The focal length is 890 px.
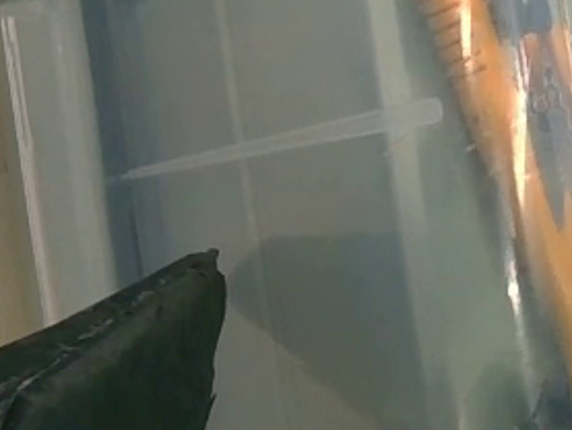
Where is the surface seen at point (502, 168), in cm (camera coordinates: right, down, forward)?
(3.1, -0.7, 12.7)

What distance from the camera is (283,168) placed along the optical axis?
15.7 cm

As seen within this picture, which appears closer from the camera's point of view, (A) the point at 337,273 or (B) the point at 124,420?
(B) the point at 124,420

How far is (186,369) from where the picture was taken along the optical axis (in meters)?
0.138

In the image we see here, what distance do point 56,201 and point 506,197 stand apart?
0.345 feet

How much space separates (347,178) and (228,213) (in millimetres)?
35

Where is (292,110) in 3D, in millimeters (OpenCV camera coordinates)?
(2, -17, 153)

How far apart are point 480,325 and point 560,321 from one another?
0.012 metres

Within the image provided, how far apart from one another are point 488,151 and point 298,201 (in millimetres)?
38

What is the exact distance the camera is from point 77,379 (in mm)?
108

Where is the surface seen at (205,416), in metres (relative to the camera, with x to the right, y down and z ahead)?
(-0.011, 0.030, 0.147)

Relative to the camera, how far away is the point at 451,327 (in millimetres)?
131

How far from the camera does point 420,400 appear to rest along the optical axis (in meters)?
0.135

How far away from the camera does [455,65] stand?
0.129 meters

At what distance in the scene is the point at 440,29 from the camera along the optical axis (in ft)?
0.426

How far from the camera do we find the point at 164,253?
19.1 centimetres

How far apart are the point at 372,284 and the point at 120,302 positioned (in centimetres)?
3.6

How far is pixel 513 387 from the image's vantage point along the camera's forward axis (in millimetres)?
128

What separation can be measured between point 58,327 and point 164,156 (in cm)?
7.2
